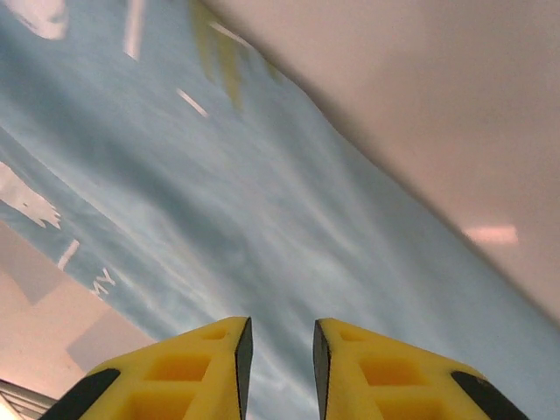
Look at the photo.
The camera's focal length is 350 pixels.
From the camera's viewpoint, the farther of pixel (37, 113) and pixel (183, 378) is pixel (37, 113).
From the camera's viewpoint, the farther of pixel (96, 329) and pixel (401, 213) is pixel (96, 329).
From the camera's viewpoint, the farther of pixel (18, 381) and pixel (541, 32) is pixel (18, 381).
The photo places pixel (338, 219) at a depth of 0.139 m.
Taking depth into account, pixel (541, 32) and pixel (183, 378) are 0.118 m apart.
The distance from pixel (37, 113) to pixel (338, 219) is 0.168 m.
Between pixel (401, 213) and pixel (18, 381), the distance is 0.659 m.
